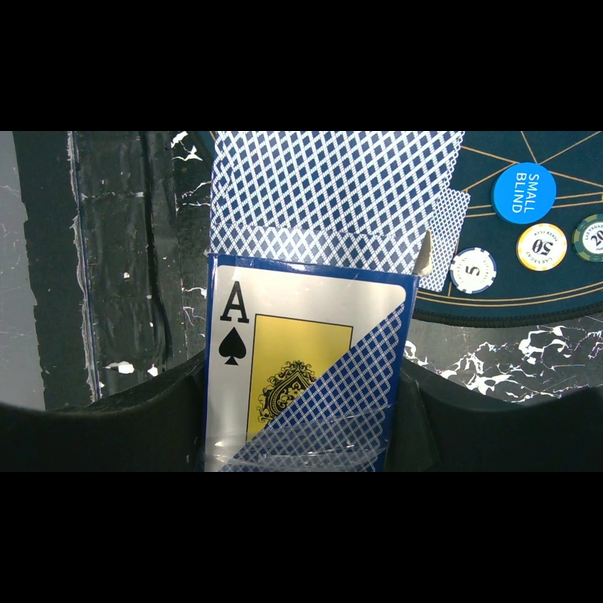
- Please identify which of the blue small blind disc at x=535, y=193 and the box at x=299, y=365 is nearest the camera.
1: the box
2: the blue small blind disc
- 1: the box
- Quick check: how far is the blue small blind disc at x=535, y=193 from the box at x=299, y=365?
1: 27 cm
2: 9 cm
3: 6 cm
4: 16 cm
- 1: 27 cm
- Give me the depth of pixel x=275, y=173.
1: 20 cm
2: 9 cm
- 2: 9 cm
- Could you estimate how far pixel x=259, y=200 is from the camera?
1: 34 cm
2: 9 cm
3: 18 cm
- 2: 9 cm
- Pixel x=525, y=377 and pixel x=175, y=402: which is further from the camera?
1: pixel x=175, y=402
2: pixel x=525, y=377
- 2: pixel x=525, y=377
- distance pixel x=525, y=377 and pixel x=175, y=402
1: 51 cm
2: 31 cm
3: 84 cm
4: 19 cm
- 2: 31 cm
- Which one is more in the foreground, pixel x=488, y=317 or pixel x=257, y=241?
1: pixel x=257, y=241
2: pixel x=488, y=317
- 1: pixel x=257, y=241
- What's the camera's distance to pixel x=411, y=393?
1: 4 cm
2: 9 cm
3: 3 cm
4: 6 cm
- 2: 9 cm
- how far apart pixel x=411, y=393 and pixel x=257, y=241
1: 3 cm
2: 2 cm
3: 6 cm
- 3: 6 cm
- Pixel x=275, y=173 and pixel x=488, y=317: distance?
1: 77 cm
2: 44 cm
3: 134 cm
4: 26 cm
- 4: 26 cm
